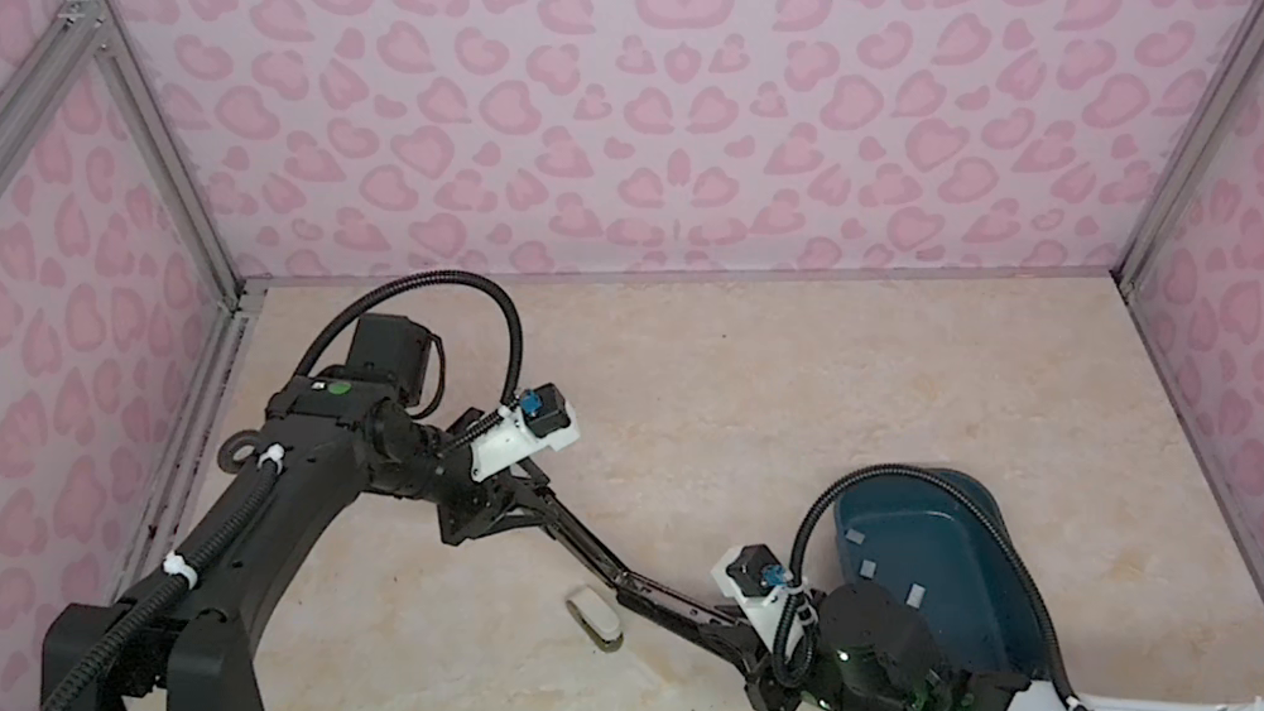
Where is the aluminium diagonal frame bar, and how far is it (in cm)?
(10, 118), 81.7 cm
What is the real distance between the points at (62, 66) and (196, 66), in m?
0.17
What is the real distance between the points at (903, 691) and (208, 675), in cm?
44.4
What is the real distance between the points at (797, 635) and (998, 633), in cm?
27.9
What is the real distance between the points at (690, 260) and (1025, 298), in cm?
43.4
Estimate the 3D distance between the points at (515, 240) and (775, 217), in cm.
33.6
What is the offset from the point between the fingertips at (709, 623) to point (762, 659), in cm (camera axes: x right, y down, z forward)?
3.4, 0.4, -8.8
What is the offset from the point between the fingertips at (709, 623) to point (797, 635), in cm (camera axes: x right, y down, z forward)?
6.4, -1.2, -8.1
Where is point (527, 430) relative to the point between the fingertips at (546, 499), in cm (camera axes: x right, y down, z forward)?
-0.5, -7.0, -10.9
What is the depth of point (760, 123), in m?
1.09
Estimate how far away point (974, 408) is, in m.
1.10
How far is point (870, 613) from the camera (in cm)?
65.3
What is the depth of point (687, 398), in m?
1.11
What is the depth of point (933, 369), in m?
1.14
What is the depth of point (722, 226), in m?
1.21
